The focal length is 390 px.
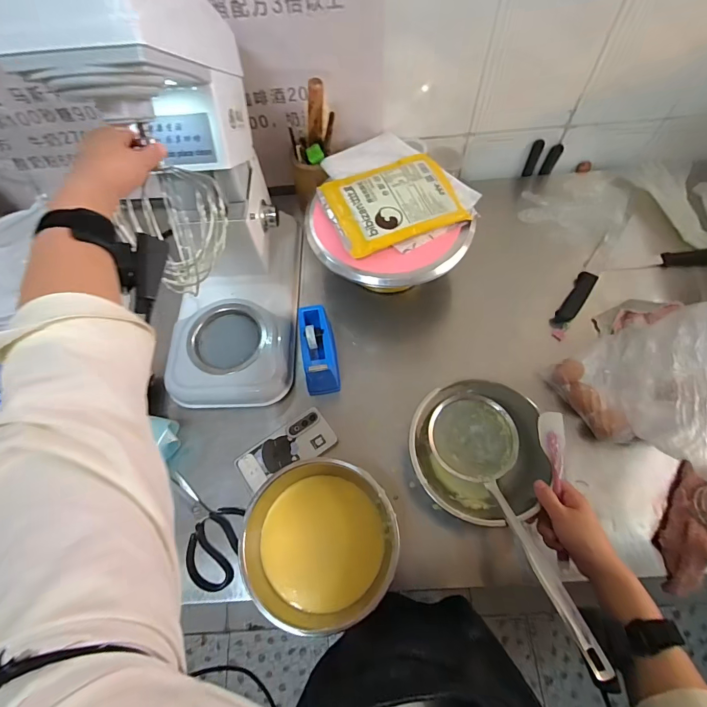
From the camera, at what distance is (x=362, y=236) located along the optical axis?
0.653 meters

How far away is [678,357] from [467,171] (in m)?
0.583

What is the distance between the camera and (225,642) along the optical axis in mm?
1182

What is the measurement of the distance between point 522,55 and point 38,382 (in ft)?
2.794

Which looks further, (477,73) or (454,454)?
(477,73)

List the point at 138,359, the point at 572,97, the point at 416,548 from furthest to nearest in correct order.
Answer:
the point at 572,97
the point at 416,548
the point at 138,359

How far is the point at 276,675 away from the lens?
3.752 feet

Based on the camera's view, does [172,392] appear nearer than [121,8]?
No

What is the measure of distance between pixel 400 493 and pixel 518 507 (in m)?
0.178

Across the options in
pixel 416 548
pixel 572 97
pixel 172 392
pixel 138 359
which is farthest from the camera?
pixel 572 97

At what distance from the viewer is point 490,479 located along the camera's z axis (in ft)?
1.886

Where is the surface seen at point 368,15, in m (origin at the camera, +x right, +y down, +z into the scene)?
(0.023, -0.532, 0.622)

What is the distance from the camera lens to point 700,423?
0.485 metres

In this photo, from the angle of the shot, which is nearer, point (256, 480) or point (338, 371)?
point (256, 480)

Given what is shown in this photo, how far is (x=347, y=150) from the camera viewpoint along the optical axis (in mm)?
786

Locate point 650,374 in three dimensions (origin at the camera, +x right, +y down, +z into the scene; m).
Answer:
(0.421, 0.030, 0.560)

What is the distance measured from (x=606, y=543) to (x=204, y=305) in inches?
27.49

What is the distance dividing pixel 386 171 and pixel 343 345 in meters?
0.323

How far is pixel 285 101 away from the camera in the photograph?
2.398ft

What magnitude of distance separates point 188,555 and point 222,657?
83.2cm

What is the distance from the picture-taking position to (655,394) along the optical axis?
0.547 metres

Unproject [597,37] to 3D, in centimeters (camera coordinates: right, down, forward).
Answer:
(41.1, -53.3, 66.5)

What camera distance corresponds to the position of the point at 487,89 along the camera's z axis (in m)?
0.734
